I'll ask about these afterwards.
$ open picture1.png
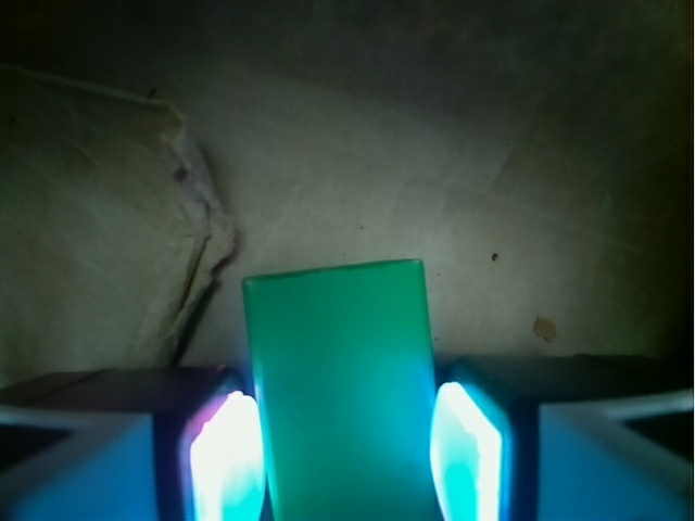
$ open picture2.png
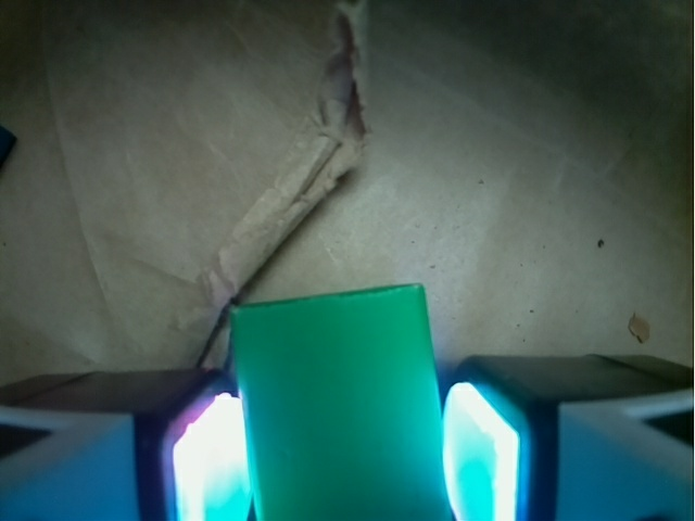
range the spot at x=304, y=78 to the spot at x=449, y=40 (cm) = 3.2
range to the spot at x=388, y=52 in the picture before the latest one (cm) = 6.4
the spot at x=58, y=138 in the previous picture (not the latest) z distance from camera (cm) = 6.2
